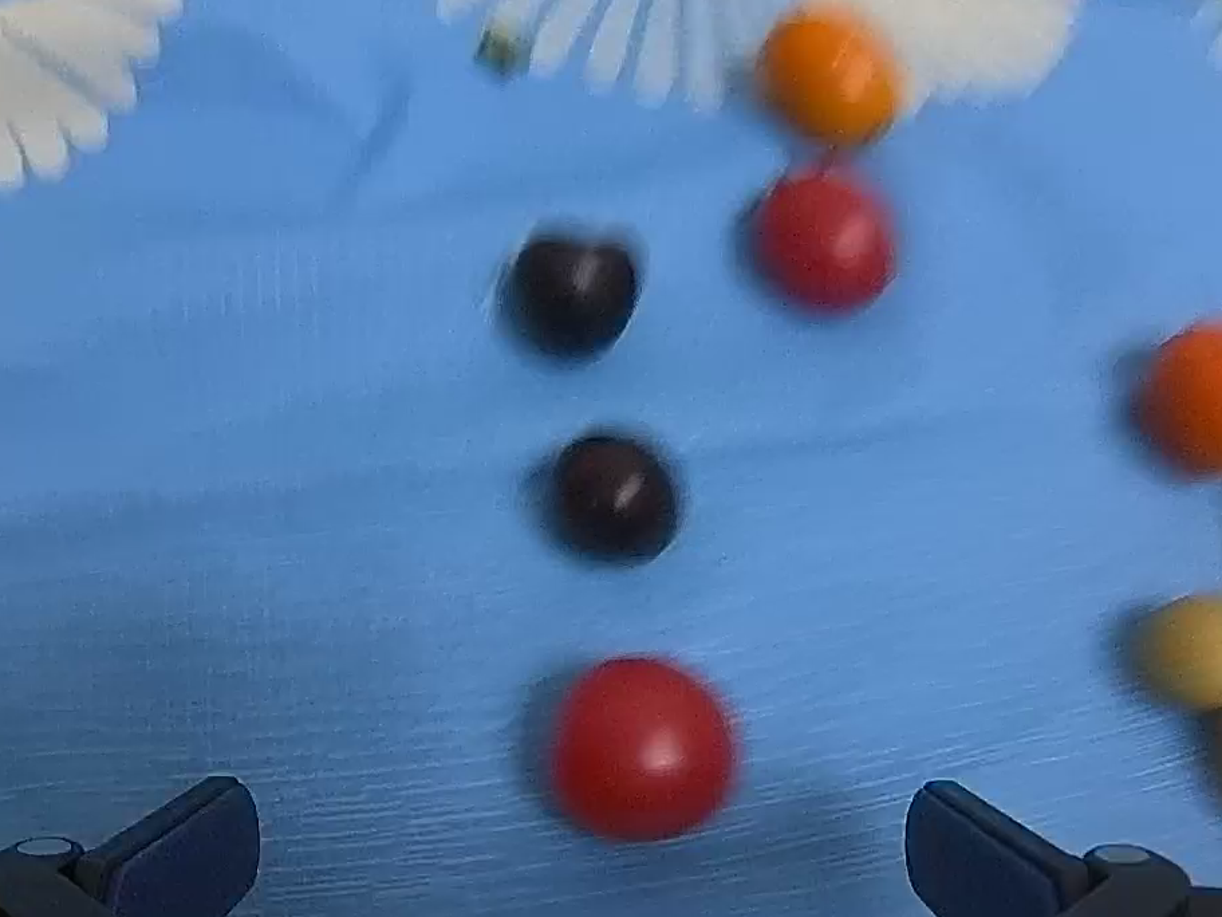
If you rotated this photo by 180 degrees, would the dark round fruit seen at x=618, y=507 be the higher of the two, compared with the red fruit seen at x=641, y=767?
no
If a horizontal line swept up the image from its bottom edge, which would it touch first, the red fruit seen at x=641, y=767 or the dark round fruit seen at x=618, y=507?
the red fruit
